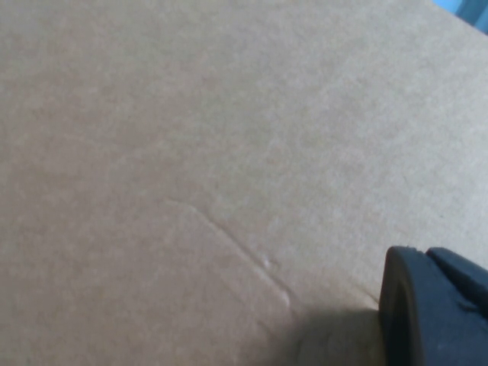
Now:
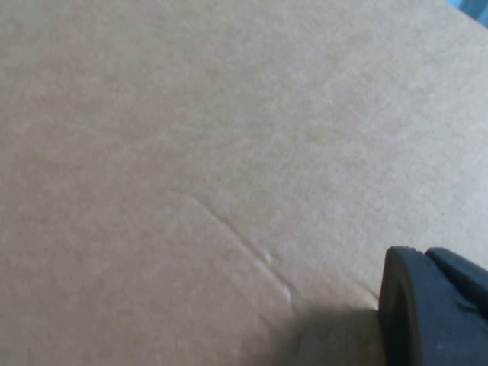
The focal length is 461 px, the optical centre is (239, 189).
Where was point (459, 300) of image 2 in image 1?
on the gripper
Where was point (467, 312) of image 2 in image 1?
on the gripper
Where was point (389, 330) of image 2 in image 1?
on the gripper
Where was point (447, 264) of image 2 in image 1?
on the gripper
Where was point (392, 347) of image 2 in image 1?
on the gripper
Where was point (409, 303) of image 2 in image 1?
on the gripper
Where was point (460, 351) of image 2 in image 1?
on the gripper
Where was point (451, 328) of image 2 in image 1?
on the gripper
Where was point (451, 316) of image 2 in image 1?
on the gripper
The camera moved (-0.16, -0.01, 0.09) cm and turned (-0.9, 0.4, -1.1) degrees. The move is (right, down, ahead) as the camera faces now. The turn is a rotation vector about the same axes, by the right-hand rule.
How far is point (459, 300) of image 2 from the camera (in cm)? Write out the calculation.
Same point in image 1: it moves with the camera, so can't triangulate
Depth ~ 8.9 cm
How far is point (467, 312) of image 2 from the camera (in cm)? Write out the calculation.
Same point in image 1: it moves with the camera, so can't triangulate
Depth ~ 8.5 cm
